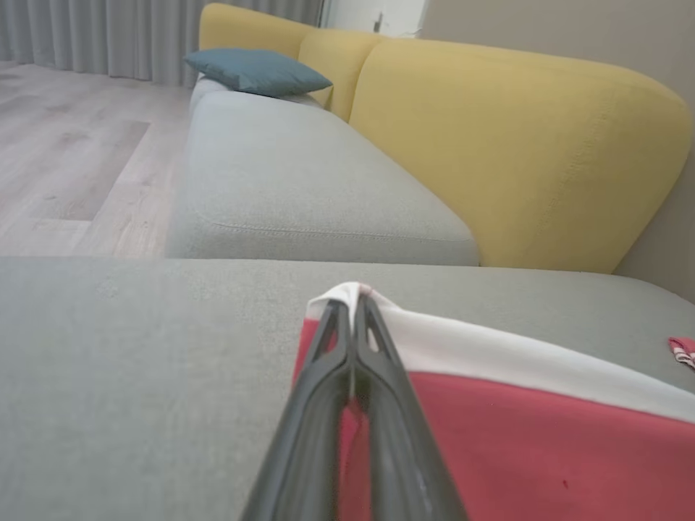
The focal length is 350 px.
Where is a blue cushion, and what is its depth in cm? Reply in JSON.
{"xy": [255, 70], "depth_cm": 141.1}
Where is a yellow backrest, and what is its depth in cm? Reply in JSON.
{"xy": [515, 145], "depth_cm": 67.6}
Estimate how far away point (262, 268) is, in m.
0.375
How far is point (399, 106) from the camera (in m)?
1.105
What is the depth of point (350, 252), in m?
0.579
